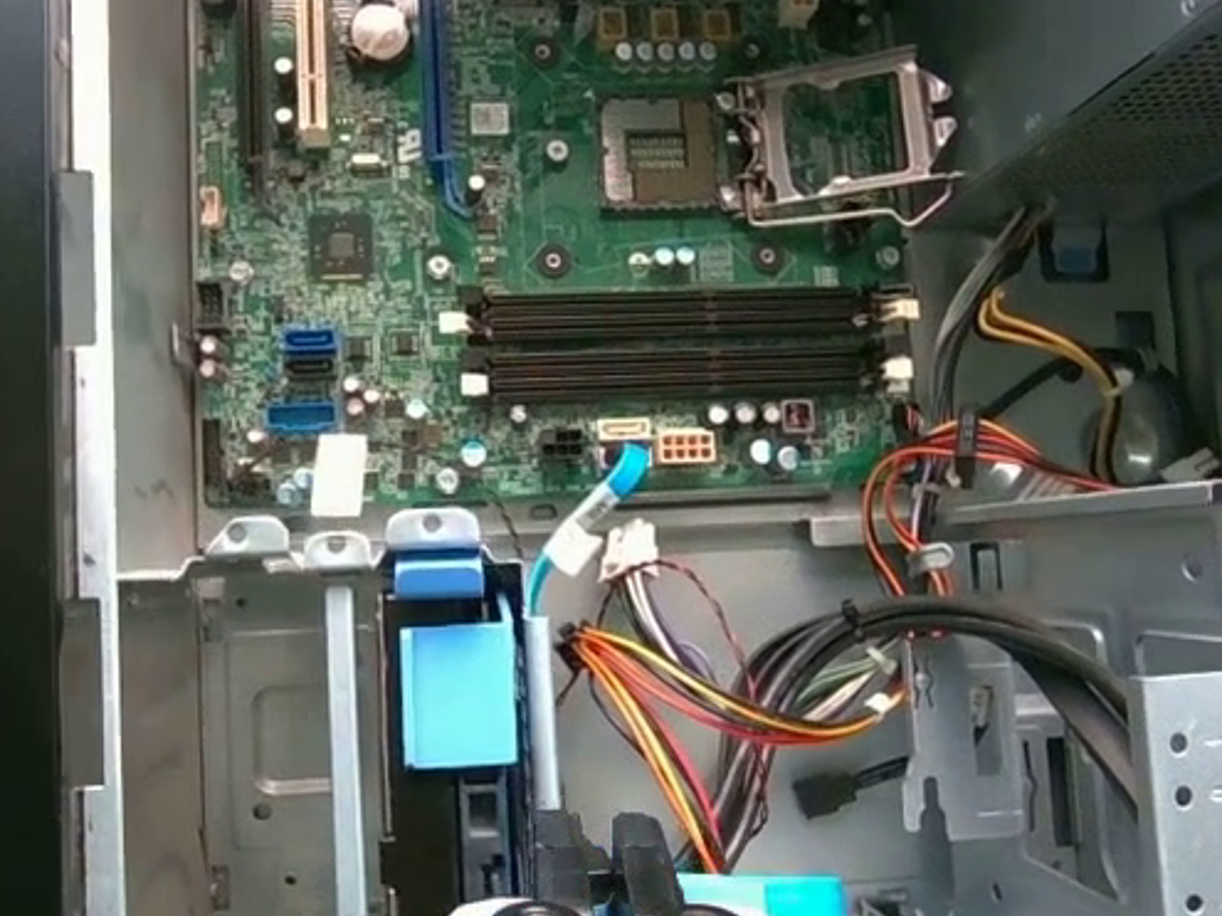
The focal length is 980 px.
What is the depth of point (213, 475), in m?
0.322
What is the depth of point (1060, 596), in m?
0.271
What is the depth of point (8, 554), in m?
0.163
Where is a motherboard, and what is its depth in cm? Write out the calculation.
Location: (490, 97)
Endpoints: (197, 194), (859, 190)
Size in pixels = √((859 - 197)² + (194 - 190)²) = 662 px
True size ≈ 22.4 cm
Depth = focal length × true size / size in pixels = 980 × 22.4 / 662 = 33.2 cm
